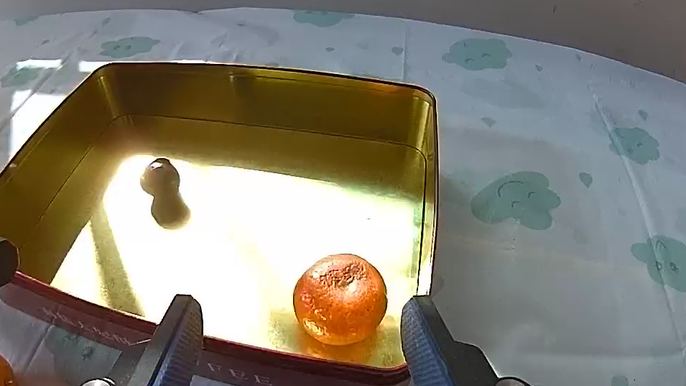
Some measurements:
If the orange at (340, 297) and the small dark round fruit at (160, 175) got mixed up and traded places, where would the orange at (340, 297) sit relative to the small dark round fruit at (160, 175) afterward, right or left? left
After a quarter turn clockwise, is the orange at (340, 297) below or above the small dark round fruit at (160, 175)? below
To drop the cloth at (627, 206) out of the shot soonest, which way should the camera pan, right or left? left
